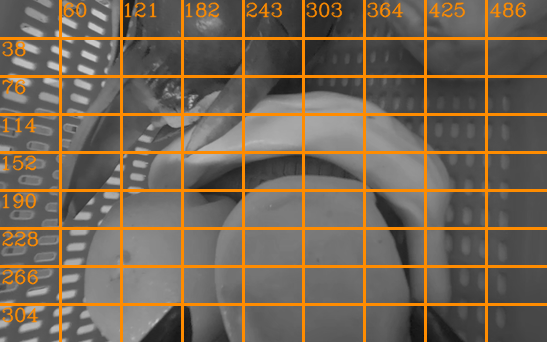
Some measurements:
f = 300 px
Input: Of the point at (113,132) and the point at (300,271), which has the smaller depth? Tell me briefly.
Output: It's the point at (300,271).
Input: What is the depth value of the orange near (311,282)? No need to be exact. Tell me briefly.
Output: It's 0.10 m away.
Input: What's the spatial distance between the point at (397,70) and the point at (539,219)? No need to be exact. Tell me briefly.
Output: Approximately 0.08 m.
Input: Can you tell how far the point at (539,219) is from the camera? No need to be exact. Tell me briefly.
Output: Somewhere near 0.11 m.
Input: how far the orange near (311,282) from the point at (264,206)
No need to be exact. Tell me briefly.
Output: 0.03 m
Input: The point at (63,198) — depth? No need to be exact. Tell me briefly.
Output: Approximately 0.15 m.
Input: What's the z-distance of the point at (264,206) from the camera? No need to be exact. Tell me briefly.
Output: Roughly 0.11 m from the viewpoint.
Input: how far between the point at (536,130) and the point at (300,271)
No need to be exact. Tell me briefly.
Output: Best guess: 0.11 m.
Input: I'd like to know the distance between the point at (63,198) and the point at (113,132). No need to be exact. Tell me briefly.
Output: 0.03 m
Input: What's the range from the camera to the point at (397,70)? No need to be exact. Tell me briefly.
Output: 0.14 m from the camera.
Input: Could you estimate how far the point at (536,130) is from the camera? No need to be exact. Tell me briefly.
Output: I'd estimate 0.11 m.
